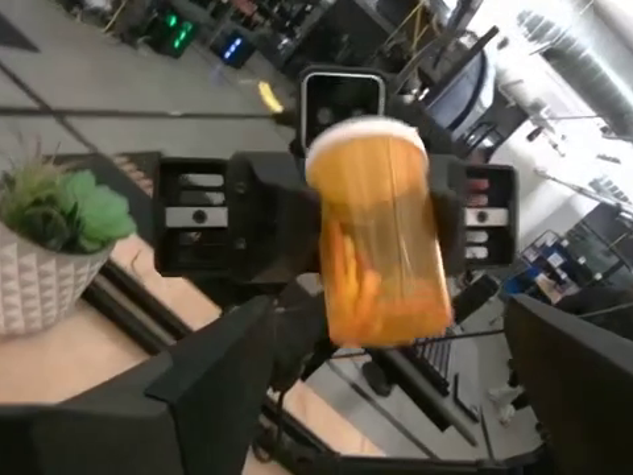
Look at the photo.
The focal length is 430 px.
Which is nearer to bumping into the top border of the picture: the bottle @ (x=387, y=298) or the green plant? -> the green plant
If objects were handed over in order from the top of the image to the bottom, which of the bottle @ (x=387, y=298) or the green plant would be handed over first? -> the green plant
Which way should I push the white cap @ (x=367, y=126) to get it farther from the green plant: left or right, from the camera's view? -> right
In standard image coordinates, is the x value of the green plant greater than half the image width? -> no
